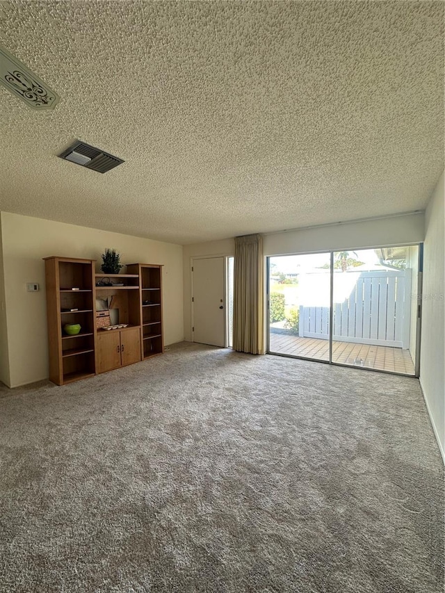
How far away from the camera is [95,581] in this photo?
3.64 ft

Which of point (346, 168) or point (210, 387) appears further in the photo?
point (210, 387)

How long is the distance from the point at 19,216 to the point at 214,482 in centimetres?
418

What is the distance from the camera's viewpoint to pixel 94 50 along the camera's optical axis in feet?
3.32

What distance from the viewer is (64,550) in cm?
125

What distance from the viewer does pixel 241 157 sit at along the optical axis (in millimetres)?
1887

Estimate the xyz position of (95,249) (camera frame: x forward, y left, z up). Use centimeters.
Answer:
(430, 231, 85)

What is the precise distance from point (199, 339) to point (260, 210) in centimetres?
364

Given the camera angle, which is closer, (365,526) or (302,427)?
(365,526)

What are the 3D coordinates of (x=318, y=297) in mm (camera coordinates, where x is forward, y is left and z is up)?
(5570, -2254, -16)

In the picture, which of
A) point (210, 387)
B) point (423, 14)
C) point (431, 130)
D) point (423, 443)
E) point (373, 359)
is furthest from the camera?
point (373, 359)

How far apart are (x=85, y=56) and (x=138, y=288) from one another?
3702 mm

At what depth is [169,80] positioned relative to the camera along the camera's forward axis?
1.16 m

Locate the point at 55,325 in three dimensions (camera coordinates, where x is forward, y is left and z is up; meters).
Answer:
(3.48, 2.46, -0.42)

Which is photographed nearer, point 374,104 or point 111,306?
point 374,104

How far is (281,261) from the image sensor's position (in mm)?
5070

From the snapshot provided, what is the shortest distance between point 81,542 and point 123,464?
575mm

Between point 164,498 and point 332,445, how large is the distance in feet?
4.68

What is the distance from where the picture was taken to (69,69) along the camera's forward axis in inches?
43.0

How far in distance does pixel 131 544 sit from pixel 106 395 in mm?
2071

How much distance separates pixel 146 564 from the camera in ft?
3.88

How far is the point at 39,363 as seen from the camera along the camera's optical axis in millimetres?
3666

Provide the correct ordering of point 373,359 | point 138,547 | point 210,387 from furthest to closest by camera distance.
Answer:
point 373,359 → point 210,387 → point 138,547
